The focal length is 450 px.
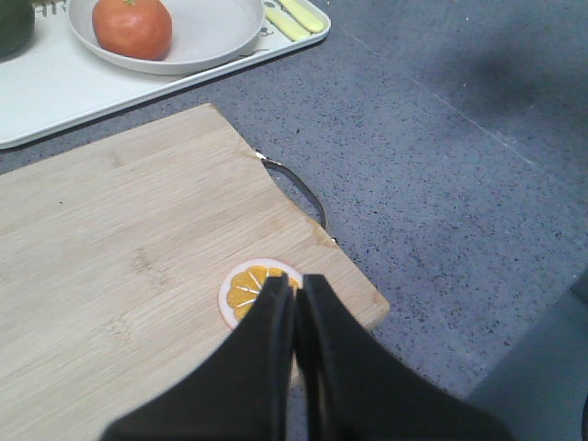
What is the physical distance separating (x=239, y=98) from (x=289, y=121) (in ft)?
0.185

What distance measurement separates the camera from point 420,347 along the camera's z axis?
0.969 feet

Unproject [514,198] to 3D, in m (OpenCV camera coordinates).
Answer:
(0.186, -0.001, 0.386)

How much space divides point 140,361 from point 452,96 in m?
0.382

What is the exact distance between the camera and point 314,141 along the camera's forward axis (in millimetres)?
406

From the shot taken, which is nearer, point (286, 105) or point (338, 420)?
point (338, 420)

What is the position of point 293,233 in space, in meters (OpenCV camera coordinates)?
(-0.001, 0.024, 0.322)

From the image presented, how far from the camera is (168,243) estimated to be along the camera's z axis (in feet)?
1.011

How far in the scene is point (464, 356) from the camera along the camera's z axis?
0.295m

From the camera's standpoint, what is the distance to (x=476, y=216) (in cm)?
37.0

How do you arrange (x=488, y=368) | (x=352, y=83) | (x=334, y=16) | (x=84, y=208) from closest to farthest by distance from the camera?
(x=488, y=368) < (x=84, y=208) < (x=352, y=83) < (x=334, y=16)

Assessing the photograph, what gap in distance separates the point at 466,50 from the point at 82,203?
44.0 centimetres

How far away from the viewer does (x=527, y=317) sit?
317 millimetres

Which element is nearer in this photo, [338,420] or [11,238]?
[338,420]

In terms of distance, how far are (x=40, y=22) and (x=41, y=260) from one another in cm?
30.8

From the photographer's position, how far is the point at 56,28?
47.1cm

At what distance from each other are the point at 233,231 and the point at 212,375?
0.814 ft

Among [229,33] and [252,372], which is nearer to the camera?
[252,372]

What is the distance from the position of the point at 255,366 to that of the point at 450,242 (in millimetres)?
303

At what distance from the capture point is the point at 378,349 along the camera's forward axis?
3.24 inches

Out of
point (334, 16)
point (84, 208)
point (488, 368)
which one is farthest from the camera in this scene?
point (334, 16)

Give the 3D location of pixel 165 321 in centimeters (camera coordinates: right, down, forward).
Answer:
(-7.8, 7.3, 27.4)

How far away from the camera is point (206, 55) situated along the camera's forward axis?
0.466 m
